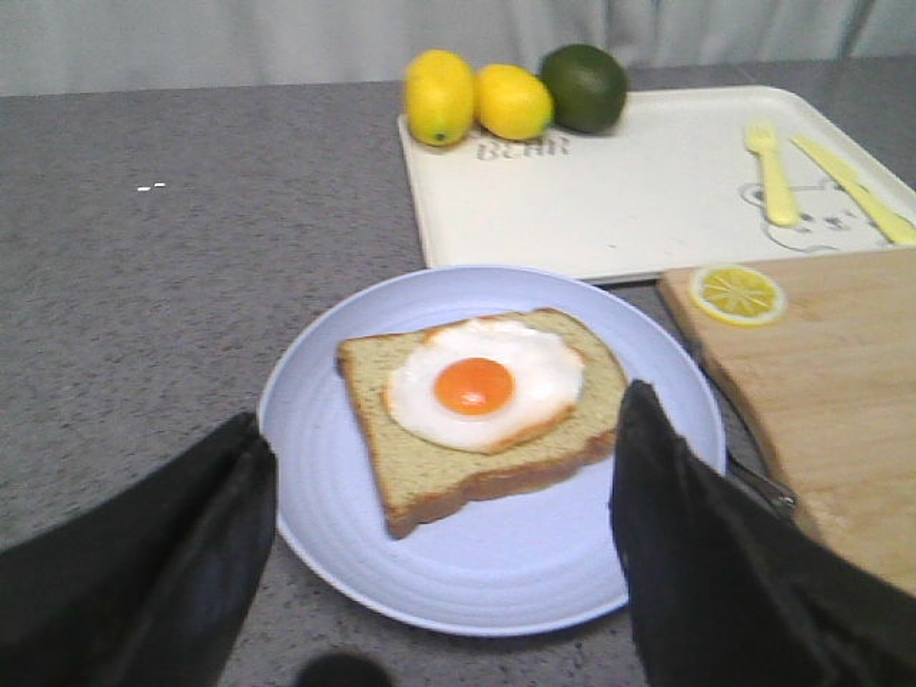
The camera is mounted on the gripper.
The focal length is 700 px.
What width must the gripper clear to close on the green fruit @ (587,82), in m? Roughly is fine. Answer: Approximately 0.06 metres
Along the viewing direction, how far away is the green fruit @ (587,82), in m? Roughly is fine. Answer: Approximately 0.59 metres
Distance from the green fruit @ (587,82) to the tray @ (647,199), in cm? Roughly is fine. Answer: Approximately 12 centimetres
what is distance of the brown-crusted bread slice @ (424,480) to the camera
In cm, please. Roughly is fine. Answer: Approximately 32 centimetres
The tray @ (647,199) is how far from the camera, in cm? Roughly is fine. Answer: Approximately 54 centimetres
